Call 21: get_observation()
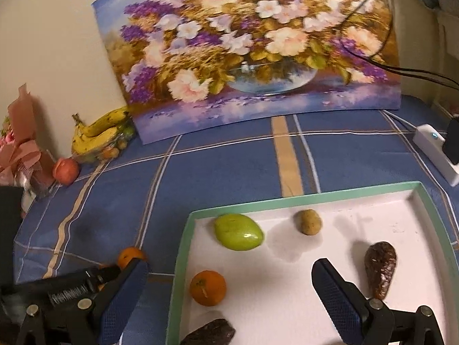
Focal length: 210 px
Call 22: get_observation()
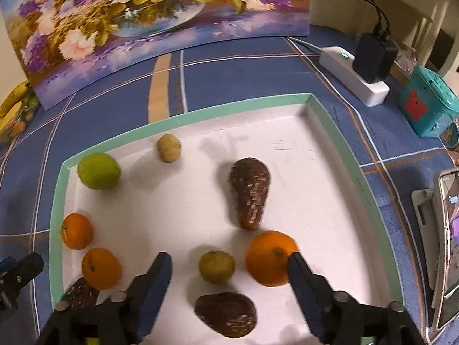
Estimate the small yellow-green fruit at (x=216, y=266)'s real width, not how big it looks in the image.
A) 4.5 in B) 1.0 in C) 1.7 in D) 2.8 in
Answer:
B
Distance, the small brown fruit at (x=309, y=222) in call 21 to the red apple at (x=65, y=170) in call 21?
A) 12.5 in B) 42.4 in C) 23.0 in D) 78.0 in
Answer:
C
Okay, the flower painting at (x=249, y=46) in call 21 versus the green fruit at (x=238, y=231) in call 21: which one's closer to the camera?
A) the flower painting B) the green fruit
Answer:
B
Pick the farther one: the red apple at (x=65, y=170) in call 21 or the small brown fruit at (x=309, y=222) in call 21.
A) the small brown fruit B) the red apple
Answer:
B
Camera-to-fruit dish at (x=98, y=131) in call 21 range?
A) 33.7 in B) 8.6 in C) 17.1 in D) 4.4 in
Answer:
C
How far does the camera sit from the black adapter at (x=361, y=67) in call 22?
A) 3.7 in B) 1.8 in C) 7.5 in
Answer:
C
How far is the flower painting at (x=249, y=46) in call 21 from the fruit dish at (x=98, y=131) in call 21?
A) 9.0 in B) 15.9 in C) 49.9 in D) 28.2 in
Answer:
B
